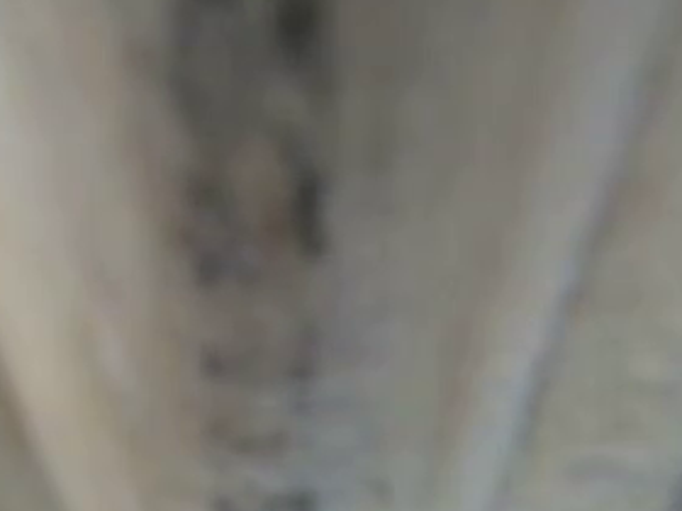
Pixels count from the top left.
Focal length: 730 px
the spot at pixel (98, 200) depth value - 3.2cm.
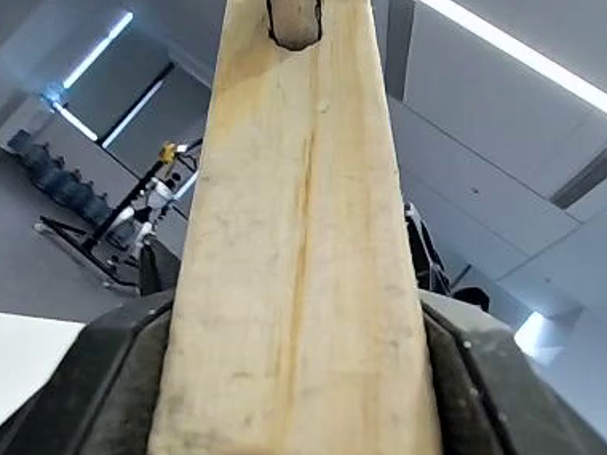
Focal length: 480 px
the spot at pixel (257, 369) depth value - 7.0cm.
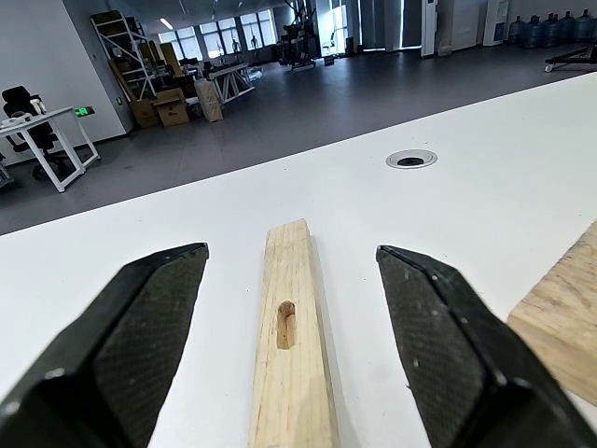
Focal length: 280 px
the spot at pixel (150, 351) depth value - 6.4cm.
